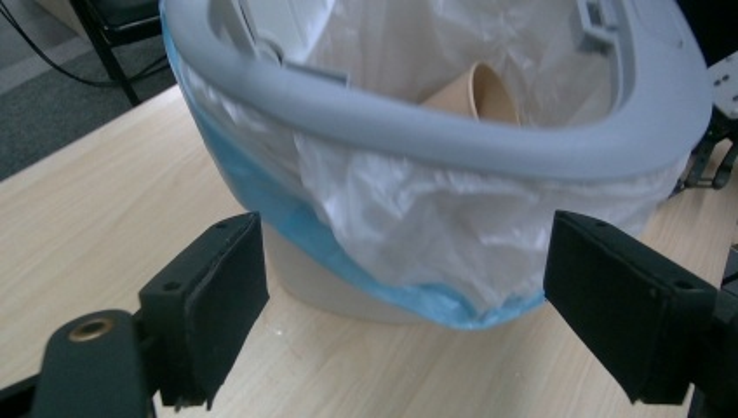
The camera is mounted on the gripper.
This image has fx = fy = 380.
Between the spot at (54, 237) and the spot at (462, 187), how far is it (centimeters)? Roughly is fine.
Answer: 38 cm
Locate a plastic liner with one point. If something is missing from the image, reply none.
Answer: (392, 227)
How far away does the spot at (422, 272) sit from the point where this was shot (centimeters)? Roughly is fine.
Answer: 16 cm
